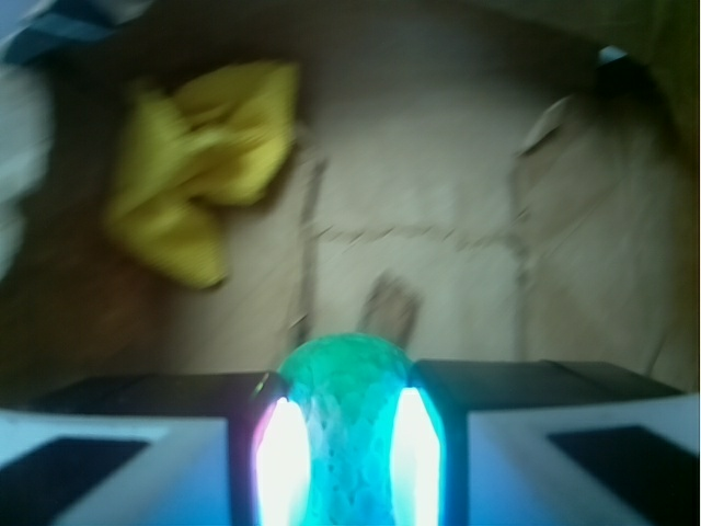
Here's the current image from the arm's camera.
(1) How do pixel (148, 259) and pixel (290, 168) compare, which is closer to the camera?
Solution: Pixel (148, 259)
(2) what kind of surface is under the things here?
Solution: it's a brown, cardboard-like surface with creases and seams.
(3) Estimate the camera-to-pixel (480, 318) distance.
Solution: Approx. 0.168 metres
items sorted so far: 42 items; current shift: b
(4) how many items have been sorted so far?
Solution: 42 items
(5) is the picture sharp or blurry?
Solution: it's rather blurry, with soft edges all over.
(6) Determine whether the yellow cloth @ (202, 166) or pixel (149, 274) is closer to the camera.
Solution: The yellow cloth @ (202, 166)
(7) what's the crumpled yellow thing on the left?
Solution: a yellow cloth
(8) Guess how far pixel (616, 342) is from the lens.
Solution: Approx. 0.153 metres
